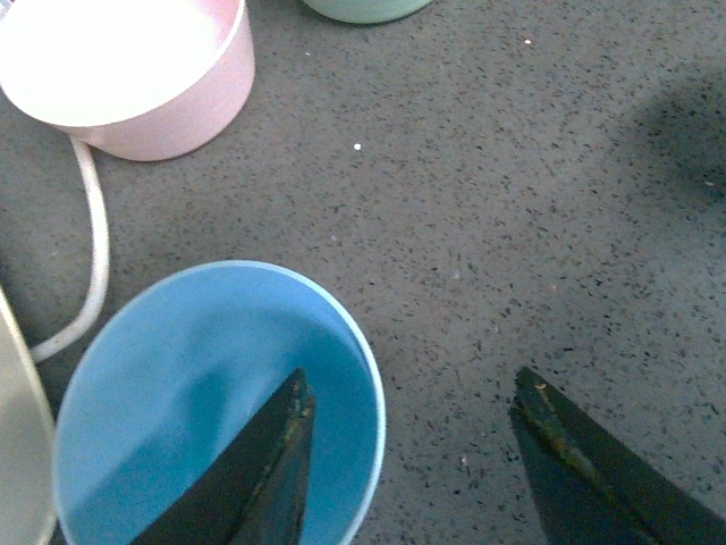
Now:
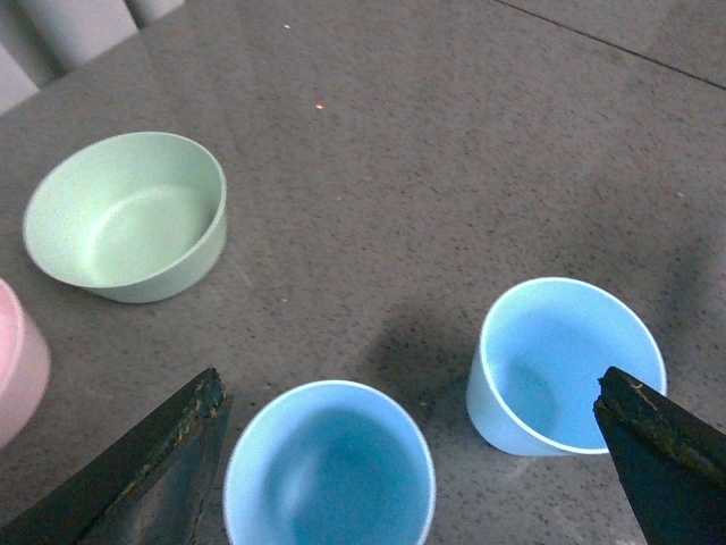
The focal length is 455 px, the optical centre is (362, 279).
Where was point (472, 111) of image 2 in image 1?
out of view
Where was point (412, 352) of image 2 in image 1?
[700, 124]
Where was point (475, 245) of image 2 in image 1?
out of view
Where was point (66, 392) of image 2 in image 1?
[269, 103]
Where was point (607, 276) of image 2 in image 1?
out of view
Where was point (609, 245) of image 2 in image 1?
out of view
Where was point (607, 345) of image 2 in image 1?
out of view
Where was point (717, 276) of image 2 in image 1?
out of view
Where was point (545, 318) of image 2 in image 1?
out of view
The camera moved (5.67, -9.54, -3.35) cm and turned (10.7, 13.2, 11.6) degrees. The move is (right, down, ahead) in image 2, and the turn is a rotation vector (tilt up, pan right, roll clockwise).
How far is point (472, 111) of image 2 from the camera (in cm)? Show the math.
Match in image 1: out of view, so can't triangulate
Estimated depth ≈ 36.9 cm
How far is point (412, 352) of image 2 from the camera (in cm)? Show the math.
Match in image 1: (700, 124)
Lens distortion: small
Corrected for the turn = (700, 124) rotated by (-10.7, -13.2, -11.6) degrees = (525, 182)
Parallax in y = 182 − 352 = -170 px
Pixels from centre = 182 − 279 = -97 px
Depth = (focal length × move down − pixels from centre × move ahead) / parallax = (455 × (-9.54) − (-97) × (-3.35)) / (-170) = (-4340.7 − 324.95) / (-170) = -4665.65 / (-170) = 27.4 cm
